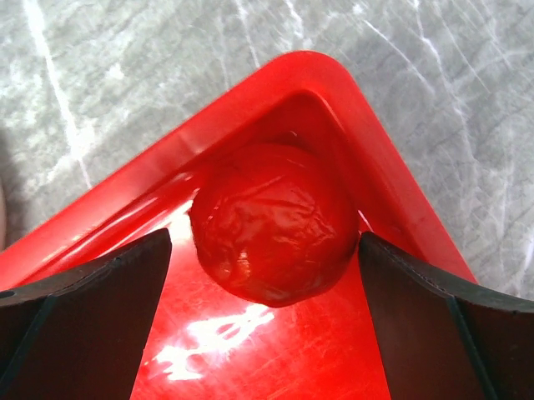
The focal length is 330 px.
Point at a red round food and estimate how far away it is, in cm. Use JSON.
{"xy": [271, 226], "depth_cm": 11.9}
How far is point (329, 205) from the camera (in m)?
0.124
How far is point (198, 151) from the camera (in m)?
0.115
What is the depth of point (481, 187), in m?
0.195
